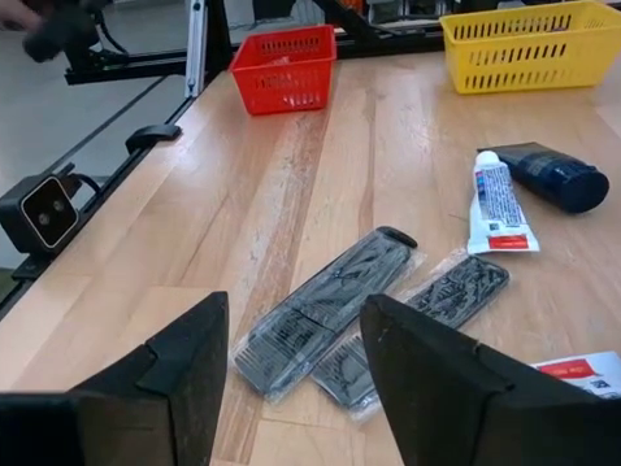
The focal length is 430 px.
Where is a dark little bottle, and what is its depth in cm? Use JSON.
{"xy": [559, 175], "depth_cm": 26.9}
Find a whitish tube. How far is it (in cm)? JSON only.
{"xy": [498, 201], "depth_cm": 26.7}
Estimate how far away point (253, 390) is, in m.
0.208
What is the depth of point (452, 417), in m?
0.067
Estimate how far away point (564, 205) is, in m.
0.268
